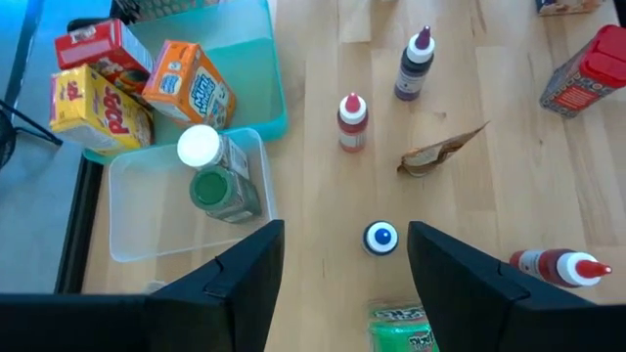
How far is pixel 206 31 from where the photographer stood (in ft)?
1.577

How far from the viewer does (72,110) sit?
0.326 metres

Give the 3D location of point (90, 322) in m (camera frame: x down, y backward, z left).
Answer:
(0.016, -0.036, 0.026)

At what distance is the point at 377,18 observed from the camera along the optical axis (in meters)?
0.461

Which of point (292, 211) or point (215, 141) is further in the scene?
point (292, 211)

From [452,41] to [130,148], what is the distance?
452 millimetres

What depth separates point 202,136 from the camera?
32.1cm

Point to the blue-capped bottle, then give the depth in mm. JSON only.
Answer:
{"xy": [380, 237], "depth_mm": 288}

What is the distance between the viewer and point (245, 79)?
45.8 centimetres

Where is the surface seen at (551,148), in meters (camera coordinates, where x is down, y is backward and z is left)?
(-0.039, -0.389, -0.292)

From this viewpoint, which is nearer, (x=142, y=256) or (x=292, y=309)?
(x=292, y=309)

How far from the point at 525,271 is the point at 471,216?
0.260ft

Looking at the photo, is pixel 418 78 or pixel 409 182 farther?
pixel 409 182

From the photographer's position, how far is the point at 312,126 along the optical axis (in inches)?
16.94

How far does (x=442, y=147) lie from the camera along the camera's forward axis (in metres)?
0.320

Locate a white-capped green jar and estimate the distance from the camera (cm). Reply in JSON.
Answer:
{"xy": [217, 181], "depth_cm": 30.8}

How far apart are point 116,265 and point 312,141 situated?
0.997ft

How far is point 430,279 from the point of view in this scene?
0.087 metres

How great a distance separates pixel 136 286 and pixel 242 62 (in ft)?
1.115
